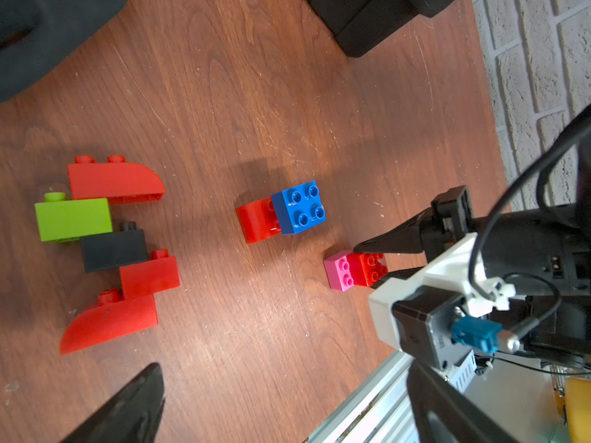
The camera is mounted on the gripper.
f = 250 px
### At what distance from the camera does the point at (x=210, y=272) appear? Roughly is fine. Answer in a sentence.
The point at (x=210, y=272) appears at a camera distance of 8 inches.

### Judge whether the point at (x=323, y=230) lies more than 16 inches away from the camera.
Nope.

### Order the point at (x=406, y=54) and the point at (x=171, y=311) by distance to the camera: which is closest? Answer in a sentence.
In the comparison between the point at (x=406, y=54) and the point at (x=171, y=311), the closer to the camera is the point at (x=171, y=311).

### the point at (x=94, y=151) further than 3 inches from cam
Yep.

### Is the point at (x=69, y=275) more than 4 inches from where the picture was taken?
Yep.

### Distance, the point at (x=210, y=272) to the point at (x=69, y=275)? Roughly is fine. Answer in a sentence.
The actual distance between the point at (x=210, y=272) and the point at (x=69, y=275) is close to 4 inches.

